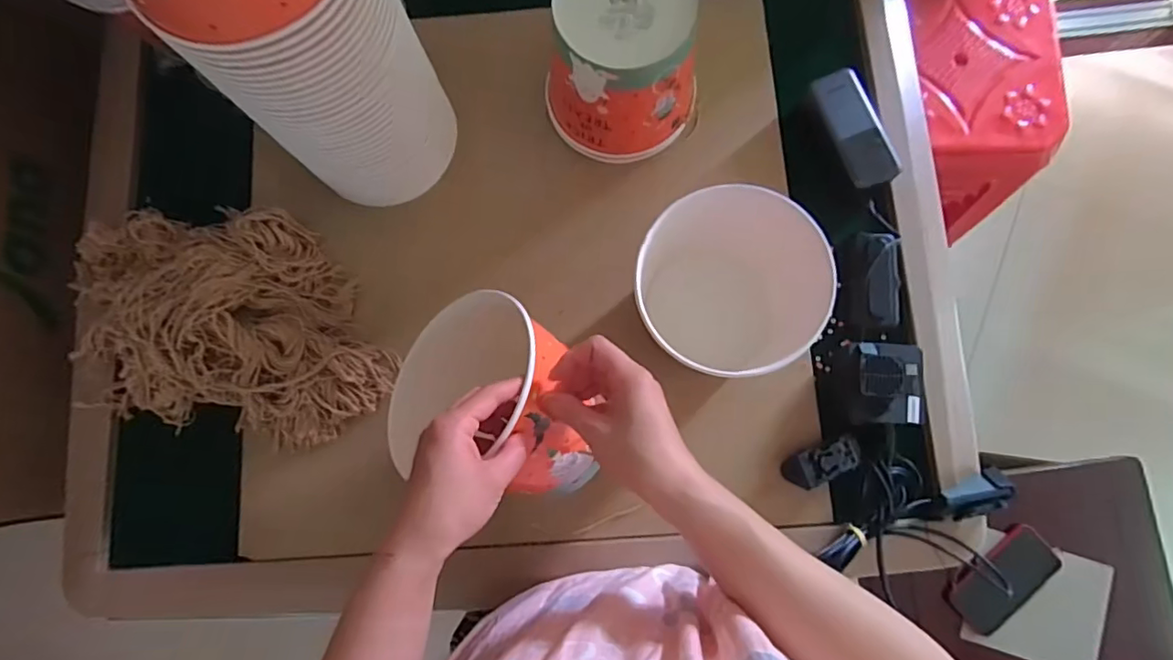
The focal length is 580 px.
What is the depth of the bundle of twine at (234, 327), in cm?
57.8
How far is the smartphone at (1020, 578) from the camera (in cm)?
84.2
